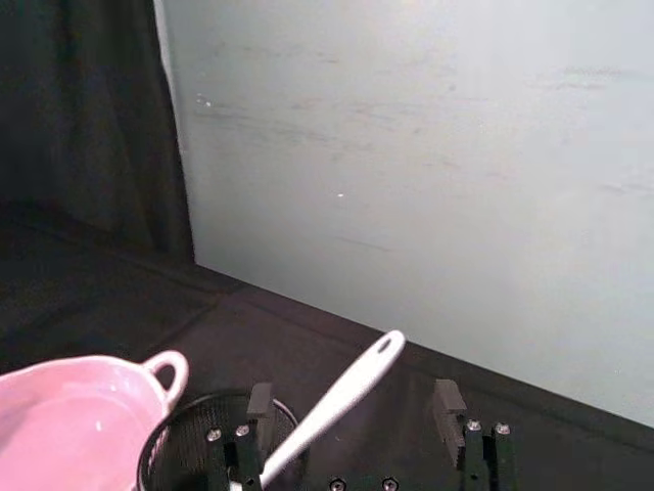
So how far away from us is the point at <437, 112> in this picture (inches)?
about 25.4 in
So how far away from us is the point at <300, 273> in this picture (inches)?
about 36.3 in
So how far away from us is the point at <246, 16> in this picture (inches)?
about 29.1 in
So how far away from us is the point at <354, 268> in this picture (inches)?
about 33.2 in
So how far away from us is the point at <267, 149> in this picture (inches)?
about 32.8 in
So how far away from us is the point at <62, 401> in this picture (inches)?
about 12.8 in
